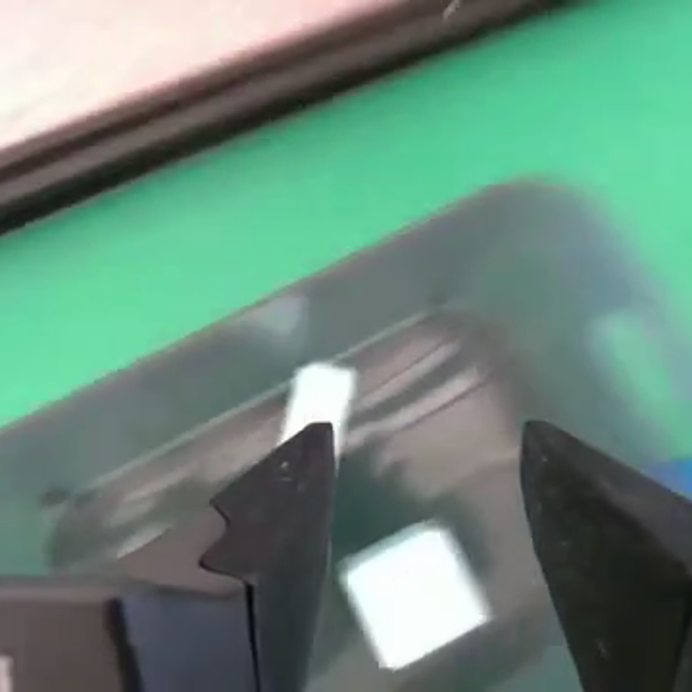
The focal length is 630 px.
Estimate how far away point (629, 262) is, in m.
0.242
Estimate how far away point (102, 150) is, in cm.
22.1
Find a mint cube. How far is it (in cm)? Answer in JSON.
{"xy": [412, 591], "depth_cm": 17.6}
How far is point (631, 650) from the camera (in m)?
0.070
